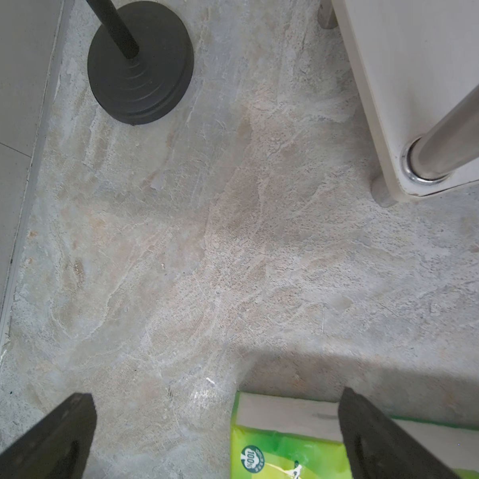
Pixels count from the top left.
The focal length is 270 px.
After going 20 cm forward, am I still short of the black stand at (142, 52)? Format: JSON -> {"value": true}
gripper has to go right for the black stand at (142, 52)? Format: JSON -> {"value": false}
